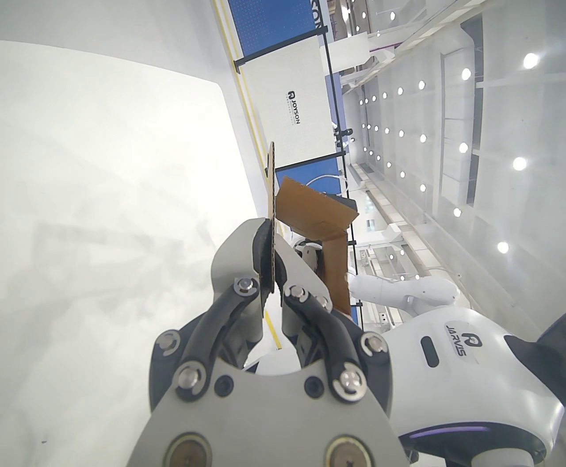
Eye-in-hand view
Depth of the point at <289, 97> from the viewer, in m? 2.684 meters
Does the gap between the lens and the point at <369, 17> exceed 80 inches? yes
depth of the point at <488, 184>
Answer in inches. 154.1 inches
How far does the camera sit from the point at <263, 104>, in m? 2.814 meters
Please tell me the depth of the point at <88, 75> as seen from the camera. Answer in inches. 10.0 inches
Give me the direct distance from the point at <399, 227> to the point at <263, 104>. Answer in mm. 5614 millimeters
